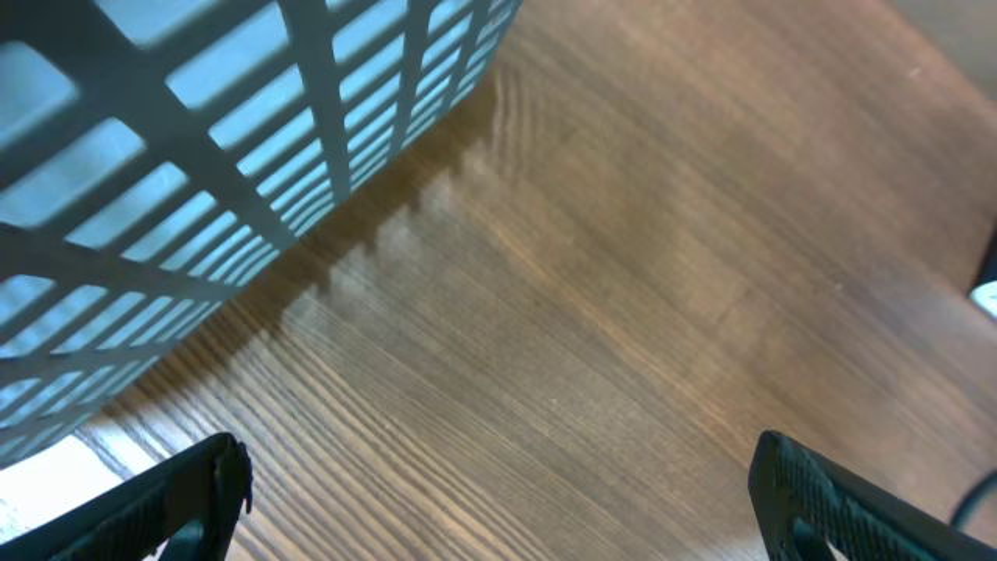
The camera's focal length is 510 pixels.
how far forward must the claw go to be level with the grey basket at (206, 116)

Roughly 0.039 metres

Which vertical adjustment, up or down in the camera picture, aims the jaws straight at the grey basket at (206, 116)?

Up

sideways move needed to align with the grey basket at (206, 116)?

0.061 metres to the left

